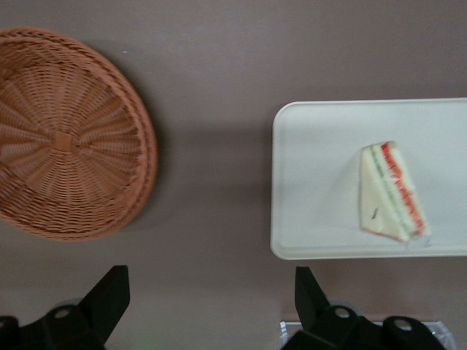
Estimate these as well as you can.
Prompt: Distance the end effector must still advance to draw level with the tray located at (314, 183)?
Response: 29.1cm

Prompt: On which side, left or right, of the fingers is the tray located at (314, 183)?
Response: Right

